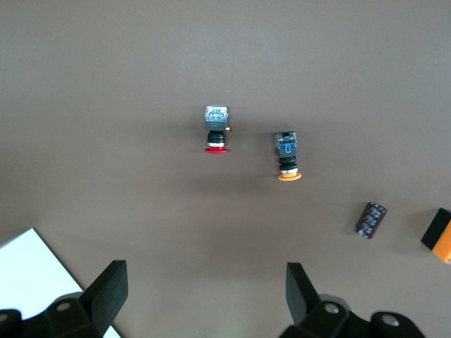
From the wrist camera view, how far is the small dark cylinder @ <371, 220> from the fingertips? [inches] 16.6
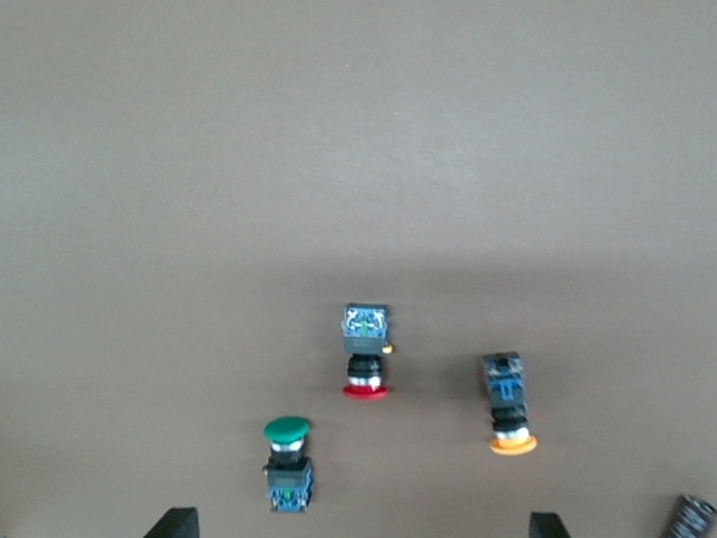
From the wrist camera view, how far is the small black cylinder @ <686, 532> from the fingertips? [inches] 16.9
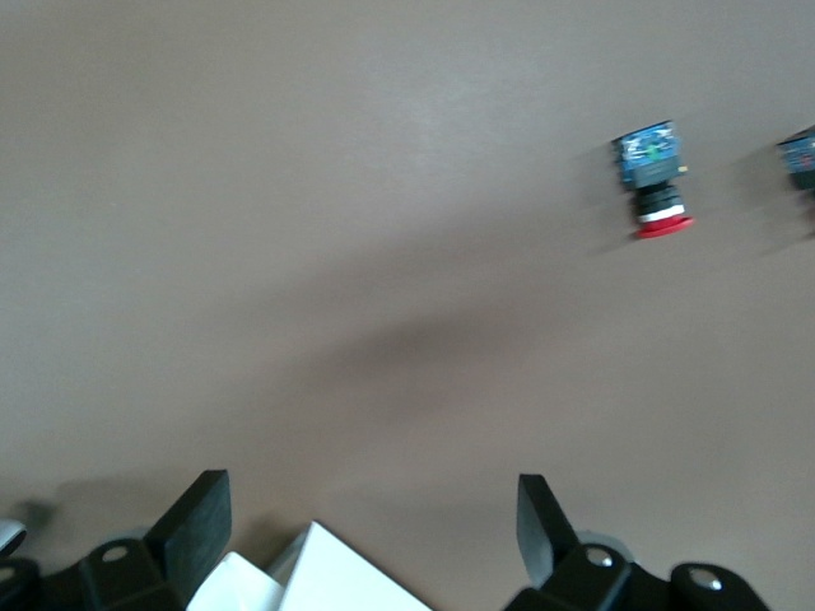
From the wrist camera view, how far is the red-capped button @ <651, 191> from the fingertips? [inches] 12.1
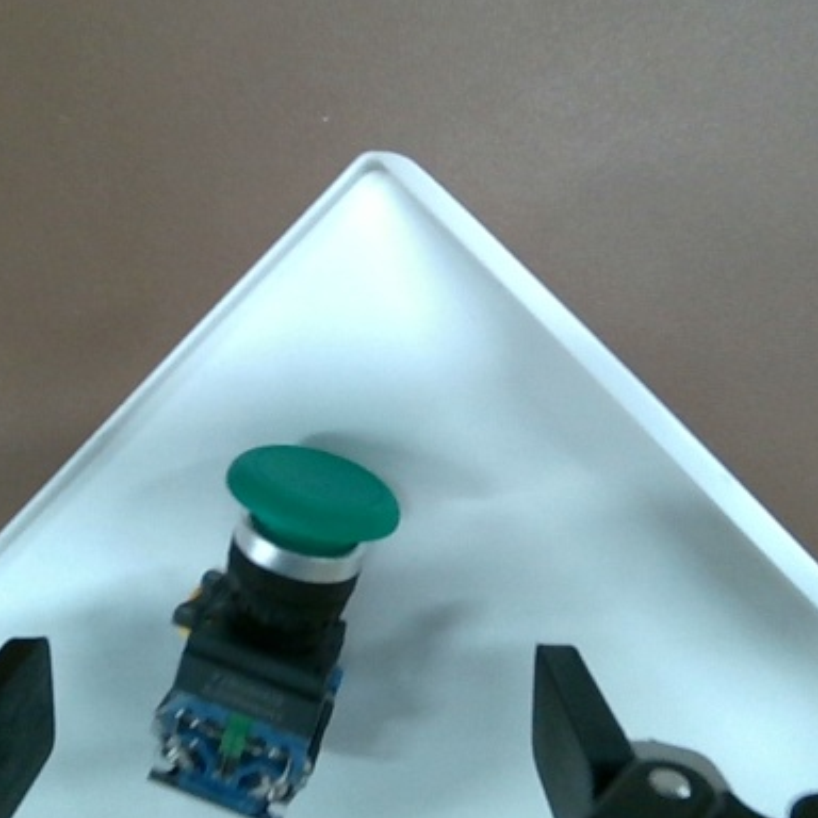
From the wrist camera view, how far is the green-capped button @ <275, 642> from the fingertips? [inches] 1.3
